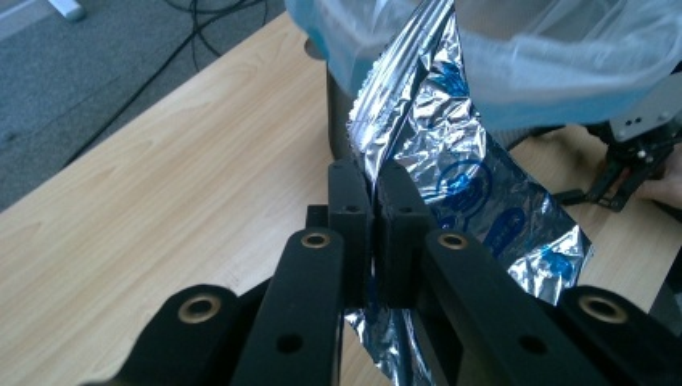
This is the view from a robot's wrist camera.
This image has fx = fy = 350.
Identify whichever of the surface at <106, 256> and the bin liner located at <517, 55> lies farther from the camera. surface at <106, 256>
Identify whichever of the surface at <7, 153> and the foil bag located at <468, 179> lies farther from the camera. surface at <7, 153>
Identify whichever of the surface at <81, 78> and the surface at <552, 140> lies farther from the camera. surface at <81, 78>
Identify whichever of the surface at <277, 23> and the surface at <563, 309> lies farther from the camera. surface at <277, 23>
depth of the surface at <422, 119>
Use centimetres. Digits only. 12.3
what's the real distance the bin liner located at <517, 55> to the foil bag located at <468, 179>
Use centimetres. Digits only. 6.3
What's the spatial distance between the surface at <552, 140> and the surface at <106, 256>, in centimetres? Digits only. 56.1
